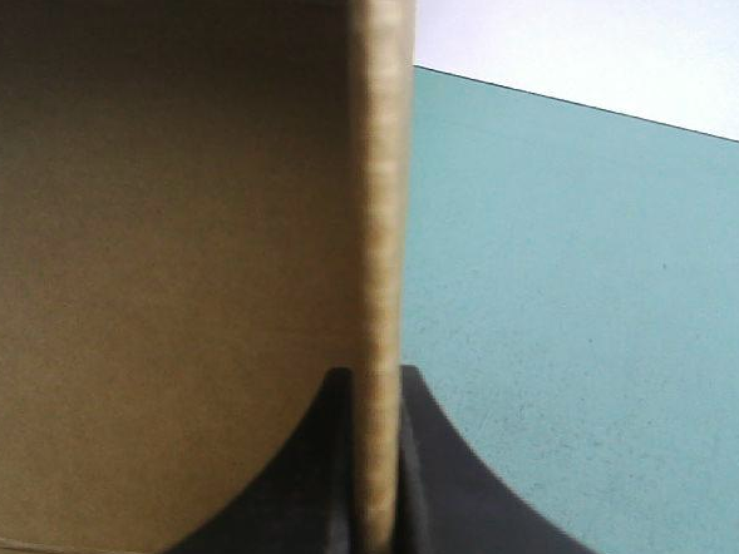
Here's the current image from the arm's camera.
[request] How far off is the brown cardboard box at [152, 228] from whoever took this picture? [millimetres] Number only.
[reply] 174
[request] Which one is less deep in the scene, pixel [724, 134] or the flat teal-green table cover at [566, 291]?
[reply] flat teal-green table cover at [566, 291]
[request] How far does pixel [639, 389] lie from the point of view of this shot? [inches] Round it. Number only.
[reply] 17
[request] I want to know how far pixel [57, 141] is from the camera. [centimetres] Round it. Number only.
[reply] 17
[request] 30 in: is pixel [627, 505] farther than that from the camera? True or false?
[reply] false
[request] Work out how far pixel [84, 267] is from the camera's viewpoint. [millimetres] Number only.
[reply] 178
